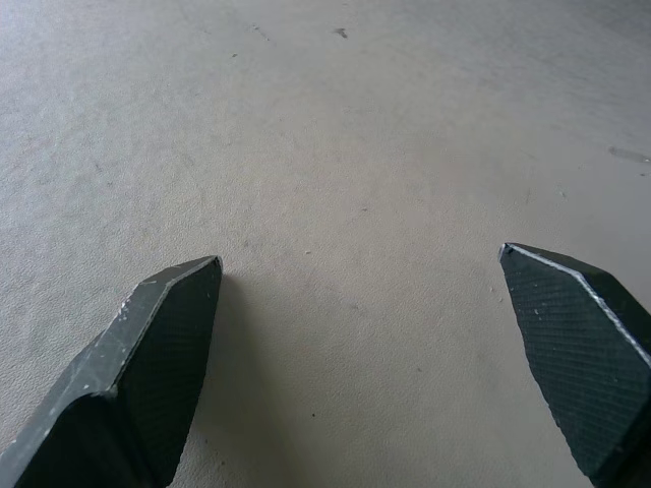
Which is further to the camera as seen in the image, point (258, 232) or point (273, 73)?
point (273, 73)

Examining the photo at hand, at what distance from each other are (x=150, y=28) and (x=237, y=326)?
0.15 meters

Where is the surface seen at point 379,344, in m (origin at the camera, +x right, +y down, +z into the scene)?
(0.013, 0.025, 0.100)

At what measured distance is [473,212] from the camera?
130 mm

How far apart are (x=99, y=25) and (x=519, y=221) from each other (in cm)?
18.8

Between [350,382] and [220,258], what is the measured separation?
46 mm

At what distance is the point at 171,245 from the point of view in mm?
108

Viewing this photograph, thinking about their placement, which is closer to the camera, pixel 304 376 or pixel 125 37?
pixel 304 376

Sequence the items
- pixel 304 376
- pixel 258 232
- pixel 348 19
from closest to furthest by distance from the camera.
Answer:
pixel 304 376 < pixel 258 232 < pixel 348 19

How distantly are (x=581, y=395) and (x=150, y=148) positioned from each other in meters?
0.13

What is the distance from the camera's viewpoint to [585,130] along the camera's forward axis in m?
0.17

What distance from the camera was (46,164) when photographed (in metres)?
0.12

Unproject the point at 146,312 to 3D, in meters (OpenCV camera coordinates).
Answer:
(-0.030, 0.011, 0.067)

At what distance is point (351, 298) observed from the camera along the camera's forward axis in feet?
0.35

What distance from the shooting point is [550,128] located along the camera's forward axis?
0.554 feet

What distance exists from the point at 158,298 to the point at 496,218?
0.10 m

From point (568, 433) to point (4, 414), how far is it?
109mm

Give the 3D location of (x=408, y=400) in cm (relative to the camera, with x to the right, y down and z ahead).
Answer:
(1.9, 3.6, 9.2)

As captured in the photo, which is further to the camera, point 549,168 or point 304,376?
point 549,168

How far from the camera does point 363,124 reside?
0.15 meters

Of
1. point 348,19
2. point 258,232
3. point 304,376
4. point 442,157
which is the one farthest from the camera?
point 348,19

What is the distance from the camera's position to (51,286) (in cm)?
9.5

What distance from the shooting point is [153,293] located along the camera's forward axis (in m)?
0.07
